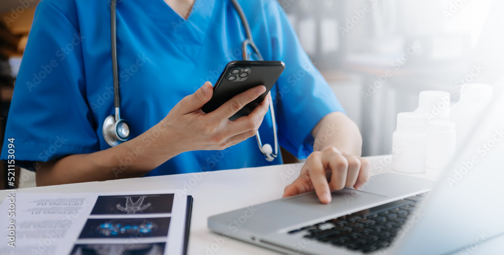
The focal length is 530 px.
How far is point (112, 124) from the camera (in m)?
0.851
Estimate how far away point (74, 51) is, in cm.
86.7
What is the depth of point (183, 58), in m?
0.909
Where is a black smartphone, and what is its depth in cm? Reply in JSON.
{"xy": [243, 82], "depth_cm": 68.7}
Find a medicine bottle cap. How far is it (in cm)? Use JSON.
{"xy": [411, 120], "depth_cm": 82.2}
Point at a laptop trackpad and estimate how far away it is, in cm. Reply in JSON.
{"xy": [336, 202], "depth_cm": 62.1}
